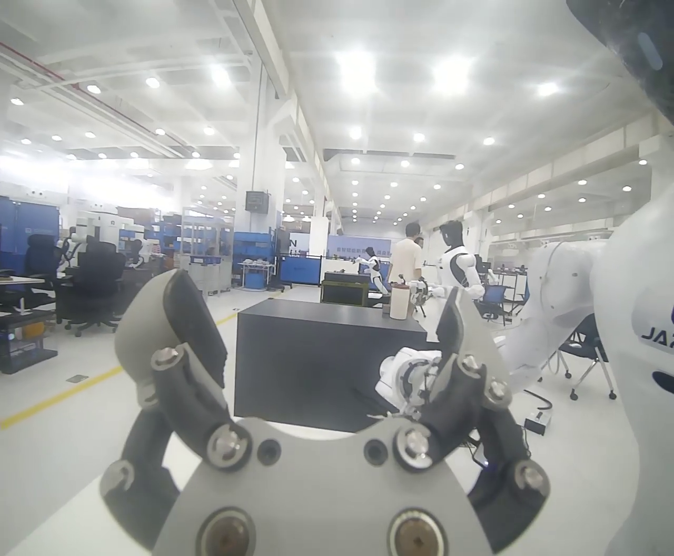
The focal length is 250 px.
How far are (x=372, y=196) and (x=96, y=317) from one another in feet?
23.886

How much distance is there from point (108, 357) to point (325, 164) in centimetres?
748.8

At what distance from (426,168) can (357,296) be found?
18.994ft

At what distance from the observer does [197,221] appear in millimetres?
5924

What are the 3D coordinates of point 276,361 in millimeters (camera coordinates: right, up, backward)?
(-208, -339, -1010)

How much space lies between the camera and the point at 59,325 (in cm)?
319.5

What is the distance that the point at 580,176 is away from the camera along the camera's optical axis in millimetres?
5541

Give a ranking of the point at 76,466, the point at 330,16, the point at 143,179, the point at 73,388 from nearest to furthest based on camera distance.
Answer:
the point at 76,466
the point at 73,388
the point at 330,16
the point at 143,179

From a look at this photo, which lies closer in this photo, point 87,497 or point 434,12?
point 87,497

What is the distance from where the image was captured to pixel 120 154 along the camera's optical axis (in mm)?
6543

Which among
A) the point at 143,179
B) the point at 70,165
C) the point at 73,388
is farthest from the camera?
the point at 143,179

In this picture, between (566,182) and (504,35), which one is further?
(566,182)

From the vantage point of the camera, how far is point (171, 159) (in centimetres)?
706.7

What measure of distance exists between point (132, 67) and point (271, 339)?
7.138 m

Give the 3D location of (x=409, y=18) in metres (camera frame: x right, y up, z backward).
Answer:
(1.434, 4.549, -4.085)

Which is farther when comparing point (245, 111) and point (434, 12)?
point (245, 111)

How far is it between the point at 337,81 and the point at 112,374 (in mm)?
6732

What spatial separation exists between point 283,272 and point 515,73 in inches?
274.65

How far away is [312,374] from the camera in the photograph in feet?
3.289

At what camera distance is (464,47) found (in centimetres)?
441.8

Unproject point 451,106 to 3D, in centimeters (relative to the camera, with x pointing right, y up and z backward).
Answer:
(293.3, 407.7, -577.3)

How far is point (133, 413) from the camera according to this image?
1.700 m

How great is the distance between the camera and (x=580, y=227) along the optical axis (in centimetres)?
567.1
